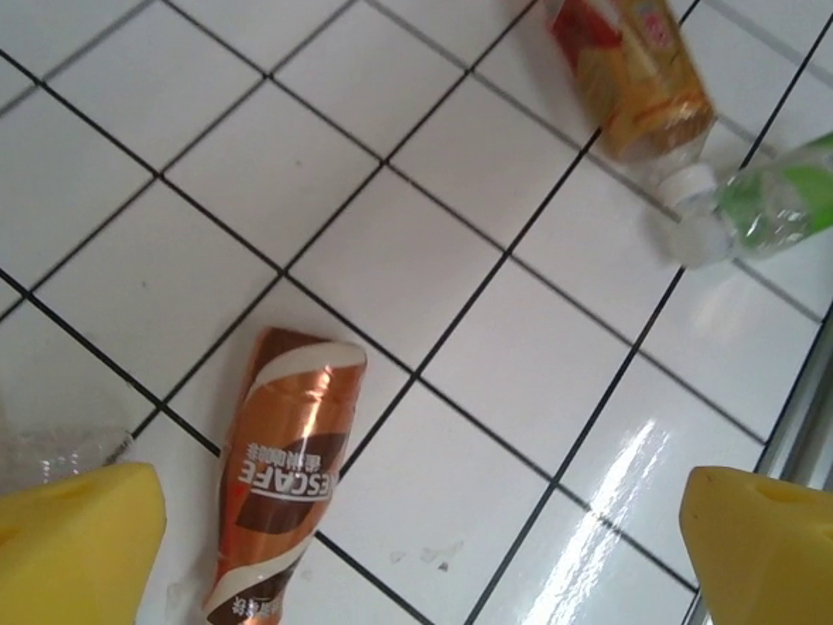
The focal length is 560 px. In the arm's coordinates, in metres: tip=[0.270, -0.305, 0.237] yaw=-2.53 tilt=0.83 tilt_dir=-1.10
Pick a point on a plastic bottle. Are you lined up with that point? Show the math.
Plastic bottle: pixel (774, 204)
Where the gripper would land if lowered straight down: (353, 496)
Error right in the picture: about 0.243 m
Error up in the picture: about 0.165 m
Picture right, in the arm's axes = (cos(yaw), sin(yaw)) = (cos(-2.53), sin(-2.53)) = (-0.819, -0.574)
Picture up, in the arm's axes = (-sin(yaw), cos(yaw)) = (0.574, -0.819)
Move = error right * picture right + error up * picture up = 0.243 * (-0.819, -0.574) + 0.165 * (0.574, -0.819) = (-0.104, -0.275) m
Goal = tip + move = (0.270, -0.305) + (-0.104, -0.275) = (0.166, -0.580) m
Length of the move = sqrt((-0.104)^2 + (-0.275)^2) = 0.294 m
Lined up (within 0.02 m)? 0.294 >= 0.02, so no
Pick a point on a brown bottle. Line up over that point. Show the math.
Brown bottle: pixel (290, 430)
Where the gripper would land if lowered straight down: (353, 496)
Error right in the picture: about -0.032 m
Error up in the picture: about 0.027 m
Picture right, in the arm's axes = (cos(yaw), sin(yaw)) = (cos(-2.53), sin(-2.53)) = (-0.819, -0.574)
Picture up, in the arm's axes = (-sin(yaw), cos(yaw)) = (0.574, -0.819)
Move = error right * picture right + error up * picture up = -0.032 * (-0.819, -0.574) + 0.027 * (0.574, -0.819) = (0.042, -0.004) m
Goal = tip + move = (0.270, -0.305) + (0.042, -0.004) = (0.312, -0.309) m
Length of the move = sqrt(0.042^2 + (-0.004)^2) = 0.042 m
Lined up before moving (within 0.02 m)? 0.042 >= 0.02, so no
